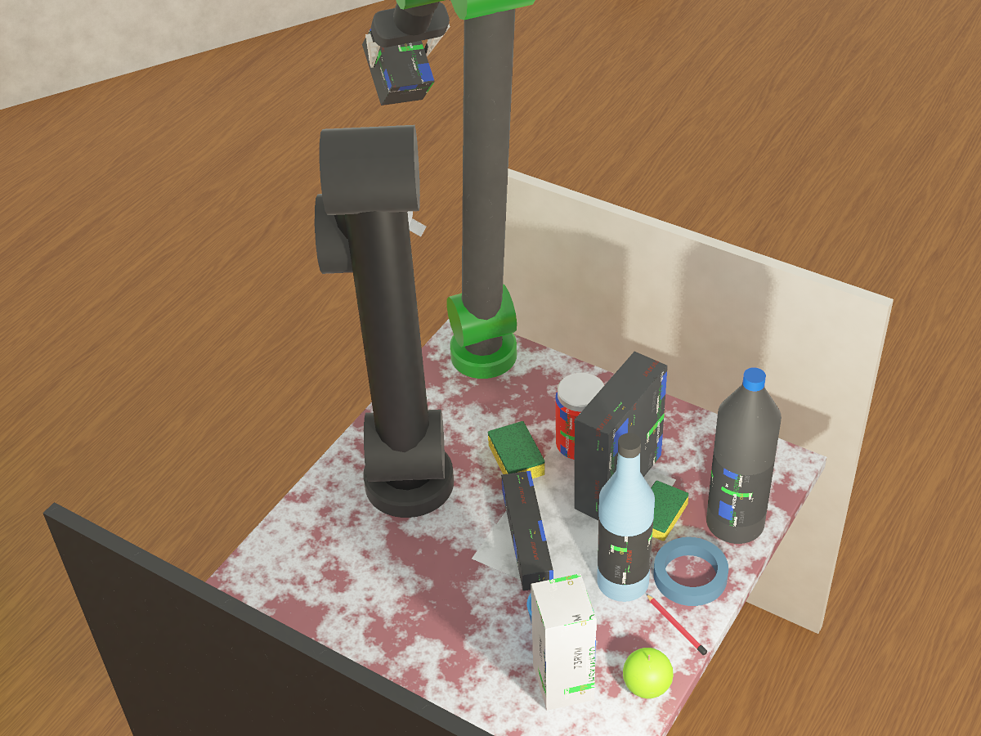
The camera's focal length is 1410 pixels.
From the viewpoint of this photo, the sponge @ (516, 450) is 220 centimetres away.
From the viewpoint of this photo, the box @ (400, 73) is 238 centimetres away.
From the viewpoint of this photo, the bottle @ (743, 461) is 197 centimetres away.
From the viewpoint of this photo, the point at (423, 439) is 209 centimetres away.
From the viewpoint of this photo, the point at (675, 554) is 208 centimetres away.
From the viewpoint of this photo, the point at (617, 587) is 201 centimetres away.
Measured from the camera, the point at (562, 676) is 186 centimetres away.
